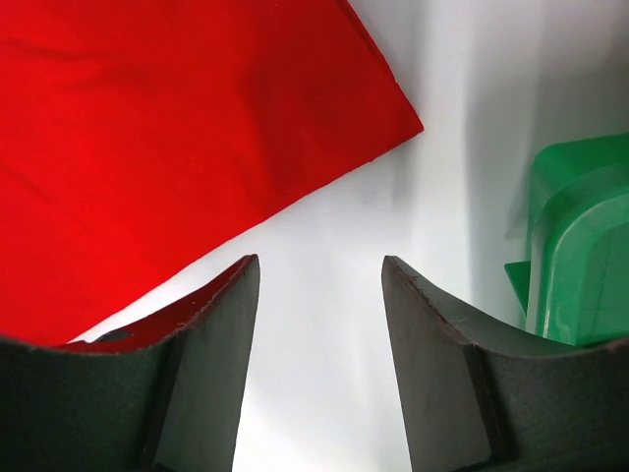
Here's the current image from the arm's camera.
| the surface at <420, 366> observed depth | 3.9 inches |
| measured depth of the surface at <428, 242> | 7.0 inches |
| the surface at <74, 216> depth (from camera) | 7.5 inches |
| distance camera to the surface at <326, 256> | 7.5 inches |
